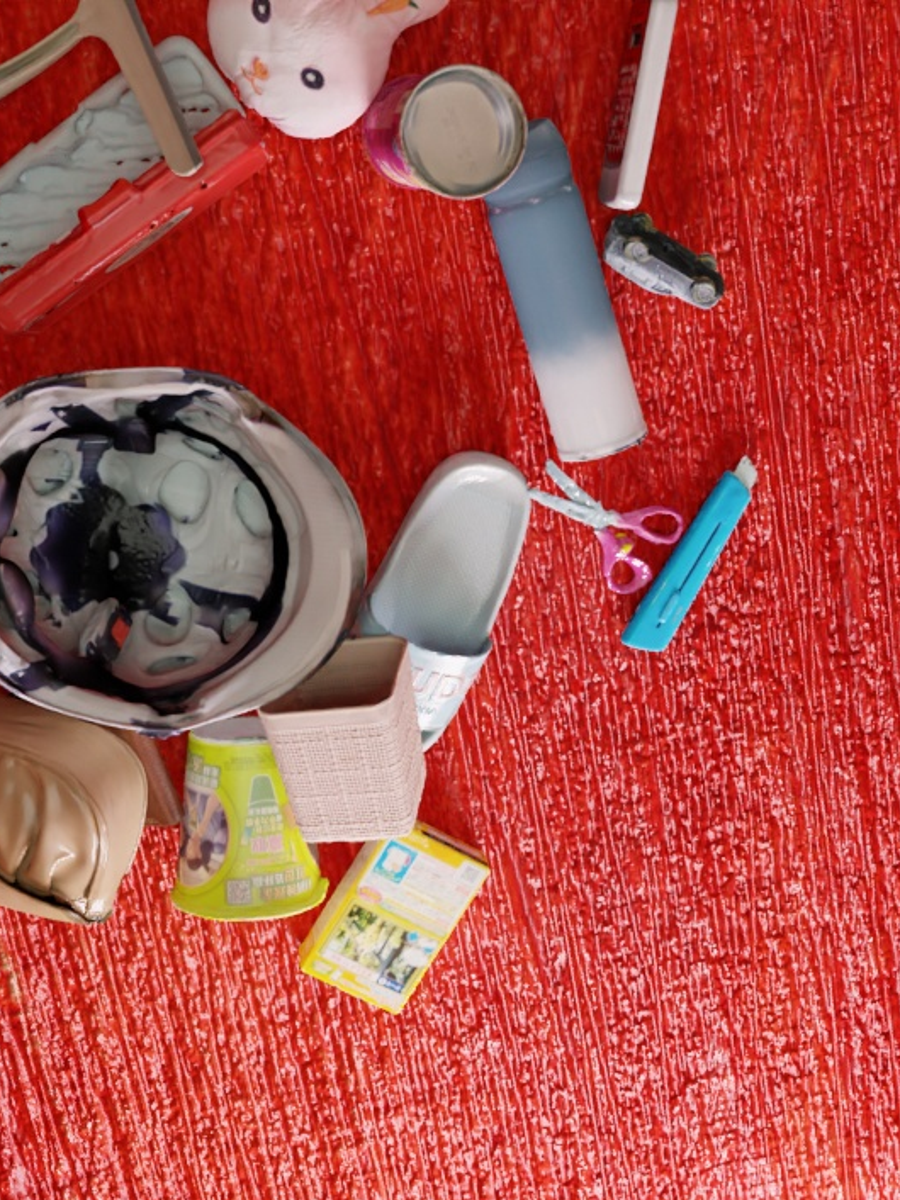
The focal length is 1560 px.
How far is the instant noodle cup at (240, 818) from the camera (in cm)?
109.2
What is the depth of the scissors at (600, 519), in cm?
109.1
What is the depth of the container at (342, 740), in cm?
103.4
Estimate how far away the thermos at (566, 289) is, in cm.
103.2
